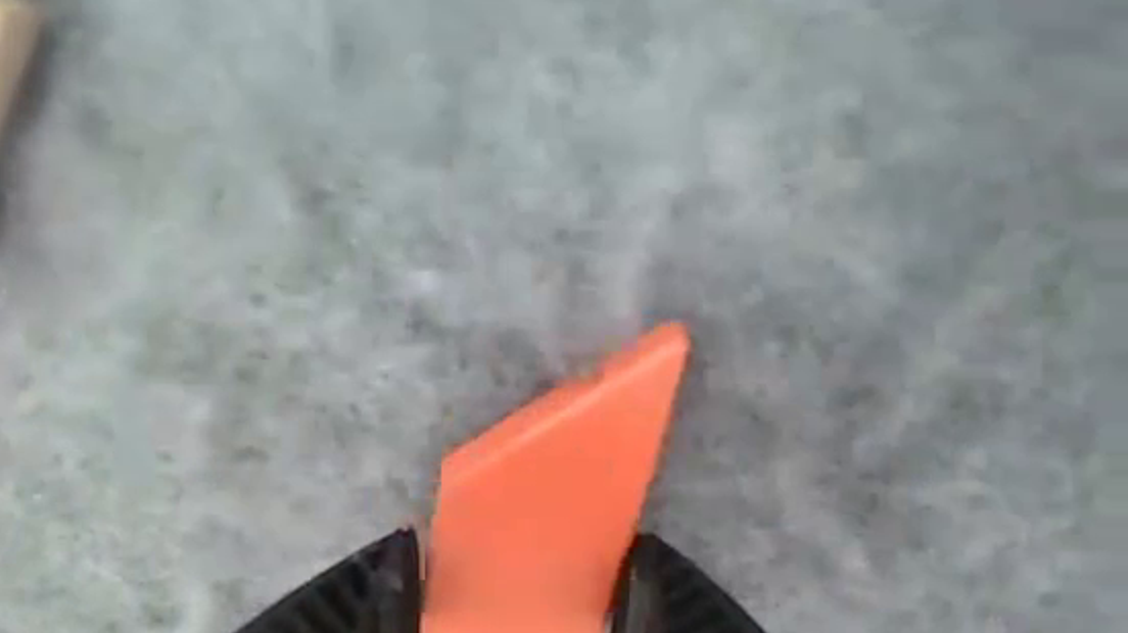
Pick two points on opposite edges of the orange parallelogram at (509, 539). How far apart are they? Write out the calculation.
True size ≈ 2.5 cm
Edge pixels: (431, 517), (619, 570)
Apparent size = √((619 - 431)² + (570 - 517)²) = 195 px
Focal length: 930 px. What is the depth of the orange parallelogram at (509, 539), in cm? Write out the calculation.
Distance from the camera = focal length × true size / apparent size = 930 × 2.5 / 195 = 11.9 cm
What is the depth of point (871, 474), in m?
0.118
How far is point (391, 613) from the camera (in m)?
0.109
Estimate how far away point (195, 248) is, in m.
0.108
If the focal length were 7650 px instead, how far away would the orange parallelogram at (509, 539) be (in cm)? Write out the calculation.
Distance from the camera = focal length × true size / apparent size = 7650 × 2.5 / 195 = 98.1 cm
